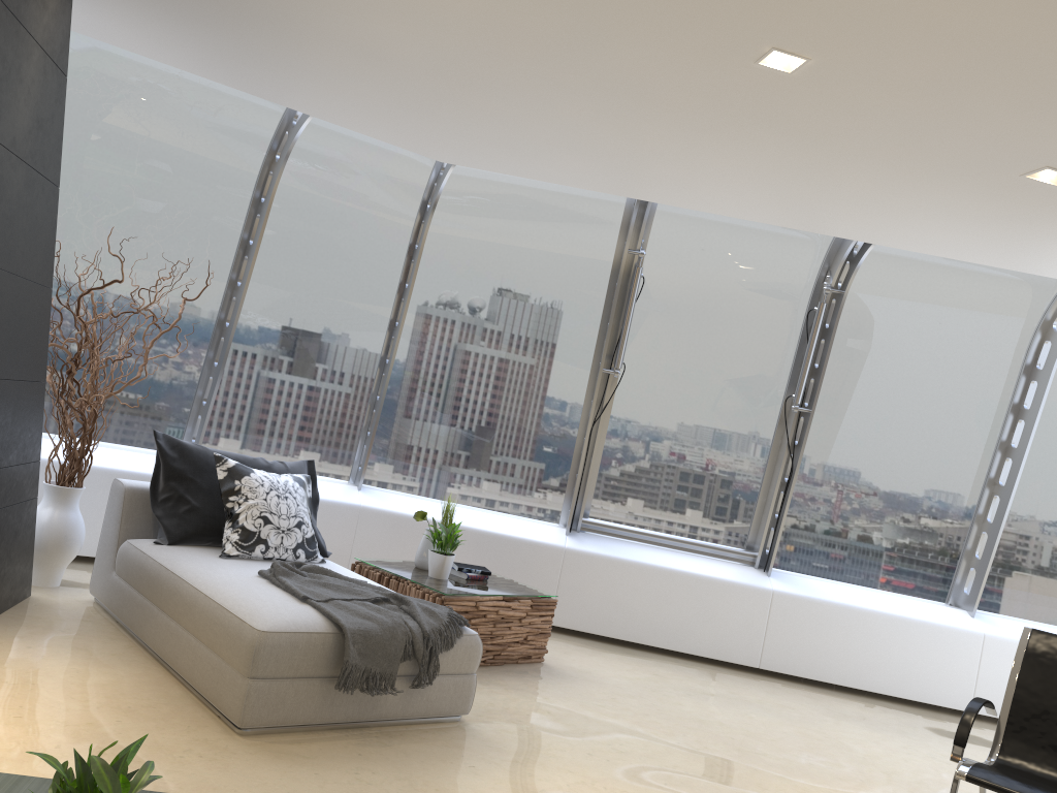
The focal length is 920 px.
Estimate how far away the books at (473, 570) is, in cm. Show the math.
Opposite edges: (451, 569), (490, 575)
Actual size: about 25.3 cm
Size in pixels = sqrt((490 - 451)^2 + (575 - 569)^2) = 39 px
Distance from the camera = focal length * actual size / size in pixels = 920 * 25.3 / 39 = 596.8 cm
